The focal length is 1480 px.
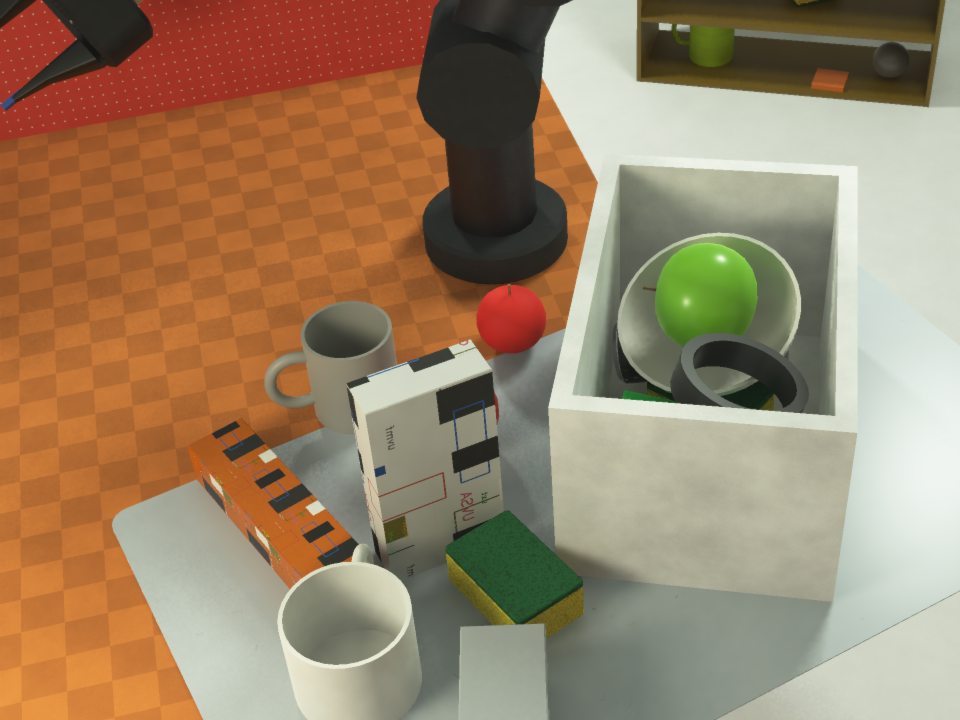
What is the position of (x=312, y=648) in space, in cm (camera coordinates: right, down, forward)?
(-11.9, 20.5, 105.0)

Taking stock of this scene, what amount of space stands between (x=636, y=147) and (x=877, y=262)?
1.702ft

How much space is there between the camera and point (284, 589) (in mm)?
1101

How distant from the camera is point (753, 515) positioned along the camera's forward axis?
101.4 cm

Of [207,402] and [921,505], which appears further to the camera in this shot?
[207,402]

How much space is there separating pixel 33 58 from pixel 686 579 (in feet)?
2.986

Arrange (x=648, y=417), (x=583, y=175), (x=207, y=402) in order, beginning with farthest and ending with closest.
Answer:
(x=583, y=175) > (x=207, y=402) > (x=648, y=417)

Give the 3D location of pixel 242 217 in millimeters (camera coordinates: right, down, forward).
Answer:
(-235, -141, 1461)

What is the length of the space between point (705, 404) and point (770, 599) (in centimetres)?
16.4

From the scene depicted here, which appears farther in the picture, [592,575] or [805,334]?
[805,334]

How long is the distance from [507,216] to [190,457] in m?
0.367

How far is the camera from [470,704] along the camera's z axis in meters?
0.938

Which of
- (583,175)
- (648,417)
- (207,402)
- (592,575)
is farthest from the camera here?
(583,175)

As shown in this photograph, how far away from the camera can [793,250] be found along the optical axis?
1211 millimetres

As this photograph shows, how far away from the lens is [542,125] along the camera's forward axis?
1548mm

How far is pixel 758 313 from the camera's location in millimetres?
1143

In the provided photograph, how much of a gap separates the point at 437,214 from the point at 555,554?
435mm

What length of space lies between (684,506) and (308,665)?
0.911 feet

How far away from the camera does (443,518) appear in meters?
1.077

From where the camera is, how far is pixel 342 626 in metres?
1.058

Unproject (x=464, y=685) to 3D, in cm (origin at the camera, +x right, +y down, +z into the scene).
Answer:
(-1.0, 20.9, 94.9)

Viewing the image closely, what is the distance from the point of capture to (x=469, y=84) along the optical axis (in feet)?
4.021

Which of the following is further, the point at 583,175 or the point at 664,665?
the point at 583,175
